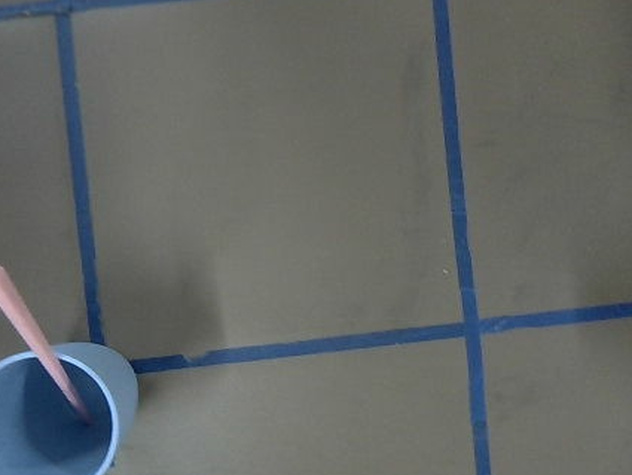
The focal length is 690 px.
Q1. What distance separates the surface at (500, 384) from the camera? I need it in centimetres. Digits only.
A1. 45.9

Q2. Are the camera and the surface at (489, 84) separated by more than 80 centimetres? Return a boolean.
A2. false

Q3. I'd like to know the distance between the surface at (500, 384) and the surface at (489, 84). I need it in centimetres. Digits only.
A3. 19.6

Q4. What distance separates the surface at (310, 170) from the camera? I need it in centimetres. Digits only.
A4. 44.3

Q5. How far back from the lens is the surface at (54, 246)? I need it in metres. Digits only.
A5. 0.439

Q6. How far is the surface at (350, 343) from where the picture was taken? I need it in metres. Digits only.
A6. 0.453

